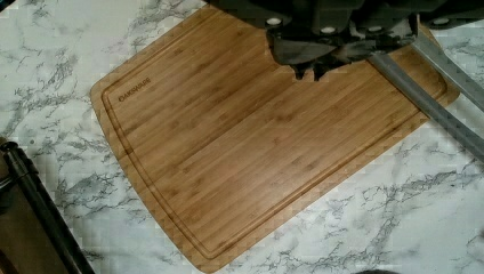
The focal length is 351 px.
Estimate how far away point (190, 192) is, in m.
0.45
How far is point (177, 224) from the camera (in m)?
0.44
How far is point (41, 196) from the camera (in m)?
0.42
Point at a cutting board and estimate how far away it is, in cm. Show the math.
Location: (257, 142)
Endpoints: (184, 19), (313, 200)
Apparent size = √((313 - 184)² + (200 - 19)²) = 222 px
Real size ≈ 29.3 cm
Depth = focal length · real size / apparent size = 351 · 29.3 / 222 = 46.3 cm
